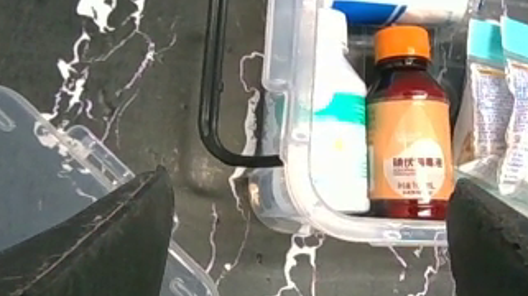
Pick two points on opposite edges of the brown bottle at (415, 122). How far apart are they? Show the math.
Actual size ~ 4.0 cm
Endpoints: (367, 122), (449, 122)
Apparent size = 449 - 367 = 82 px
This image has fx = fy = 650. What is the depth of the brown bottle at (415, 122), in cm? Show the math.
Depth = focal length * actual size / apparent size = 650 * 4.0 / 82 = 31.7 cm
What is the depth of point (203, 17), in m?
0.342
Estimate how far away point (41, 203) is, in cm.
30.4
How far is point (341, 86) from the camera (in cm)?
30.7
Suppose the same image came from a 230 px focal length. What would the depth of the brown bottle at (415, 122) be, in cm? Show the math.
Depth = focal length * actual size / apparent size = 230 * 4.0 / 82 = 11.2 cm
